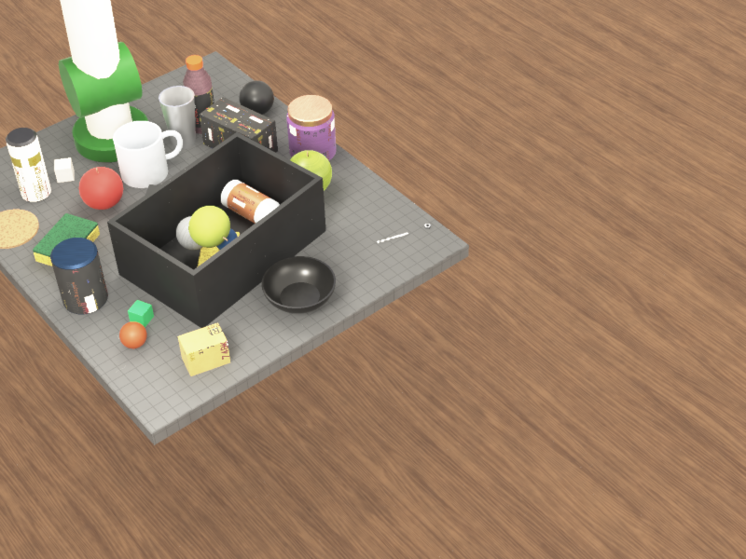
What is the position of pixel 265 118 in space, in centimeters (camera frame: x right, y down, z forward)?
(-19.7, -29.4, 229.4)

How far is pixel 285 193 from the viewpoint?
2180 millimetres

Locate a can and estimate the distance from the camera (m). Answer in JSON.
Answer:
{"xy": [79, 275], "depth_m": 1.983}

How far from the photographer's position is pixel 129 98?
2273 millimetres

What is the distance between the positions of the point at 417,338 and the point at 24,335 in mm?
997

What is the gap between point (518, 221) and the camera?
346.1 centimetres

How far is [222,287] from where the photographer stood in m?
2.010

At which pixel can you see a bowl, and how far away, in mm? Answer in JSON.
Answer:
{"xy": [298, 284], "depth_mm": 2081}

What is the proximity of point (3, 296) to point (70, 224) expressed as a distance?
4.013ft

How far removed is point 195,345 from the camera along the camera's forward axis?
6.309ft

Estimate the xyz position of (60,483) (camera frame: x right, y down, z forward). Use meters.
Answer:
(-0.712, 0.464, 2.859)

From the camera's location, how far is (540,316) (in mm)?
3201

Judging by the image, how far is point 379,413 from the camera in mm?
2985

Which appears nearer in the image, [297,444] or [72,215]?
[72,215]

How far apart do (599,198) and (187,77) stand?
1563 millimetres

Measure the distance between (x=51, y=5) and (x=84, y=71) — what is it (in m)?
2.241

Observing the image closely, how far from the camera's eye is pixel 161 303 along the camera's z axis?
2.062m

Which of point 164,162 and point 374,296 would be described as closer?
point 374,296

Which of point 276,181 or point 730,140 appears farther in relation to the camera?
point 730,140
